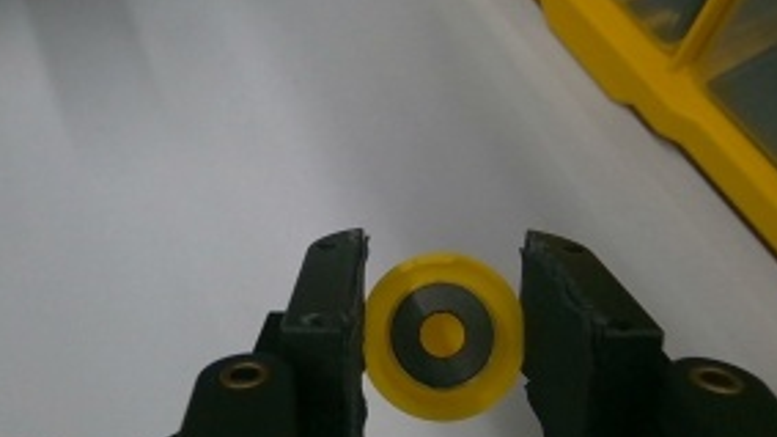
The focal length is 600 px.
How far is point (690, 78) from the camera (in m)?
0.22
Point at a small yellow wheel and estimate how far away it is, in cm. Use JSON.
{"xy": [443, 309], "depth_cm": 8.7}
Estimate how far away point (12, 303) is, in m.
0.21
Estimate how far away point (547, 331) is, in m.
0.08
